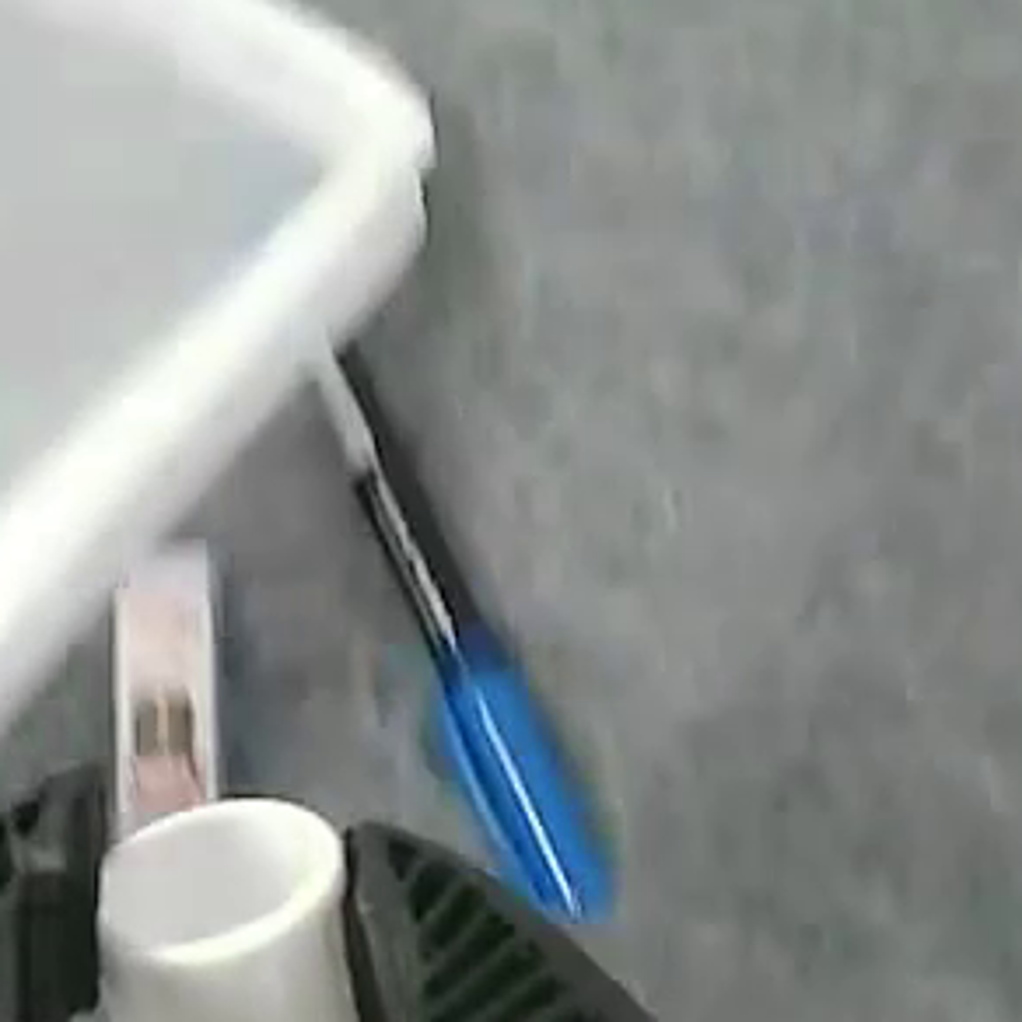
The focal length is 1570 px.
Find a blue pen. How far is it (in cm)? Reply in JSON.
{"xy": [474, 712], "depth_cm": 25.5}
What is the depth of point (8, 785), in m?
0.261
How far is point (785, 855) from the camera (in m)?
0.261
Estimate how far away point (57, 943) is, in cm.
11.6
